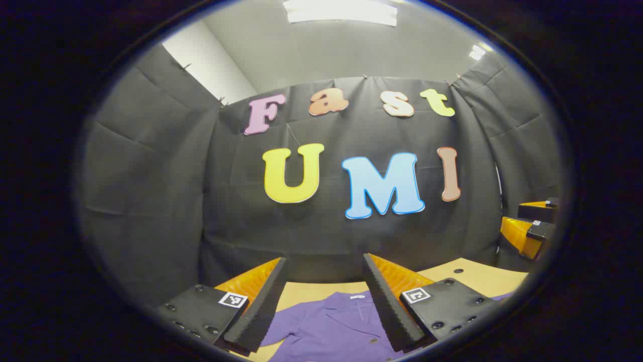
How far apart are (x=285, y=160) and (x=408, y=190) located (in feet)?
2.139

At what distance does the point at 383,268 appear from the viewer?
0.114 m

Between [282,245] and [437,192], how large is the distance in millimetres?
841

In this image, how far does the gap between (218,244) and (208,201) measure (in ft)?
1.063

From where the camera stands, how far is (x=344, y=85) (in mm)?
953

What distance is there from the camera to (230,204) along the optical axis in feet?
2.719

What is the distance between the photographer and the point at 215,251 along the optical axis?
779 mm

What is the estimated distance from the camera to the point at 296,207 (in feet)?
2.501

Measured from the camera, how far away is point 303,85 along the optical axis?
3.359ft

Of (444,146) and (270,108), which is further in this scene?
(270,108)

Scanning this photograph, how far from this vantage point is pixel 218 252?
776 mm

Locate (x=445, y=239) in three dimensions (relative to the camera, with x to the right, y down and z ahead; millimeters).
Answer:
(674, 340, 632)

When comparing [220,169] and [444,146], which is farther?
[220,169]

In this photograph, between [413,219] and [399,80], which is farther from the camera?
[399,80]

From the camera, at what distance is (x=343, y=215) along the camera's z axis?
0.712 metres

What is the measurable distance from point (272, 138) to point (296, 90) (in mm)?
508

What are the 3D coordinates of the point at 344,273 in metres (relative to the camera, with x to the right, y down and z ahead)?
(0.115, 0.494, 0.672)

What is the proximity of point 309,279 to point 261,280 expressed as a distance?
74.3cm

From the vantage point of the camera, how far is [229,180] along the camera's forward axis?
0.877m

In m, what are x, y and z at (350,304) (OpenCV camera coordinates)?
(0.110, 0.508, 0.429)

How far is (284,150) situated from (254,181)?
0.842ft
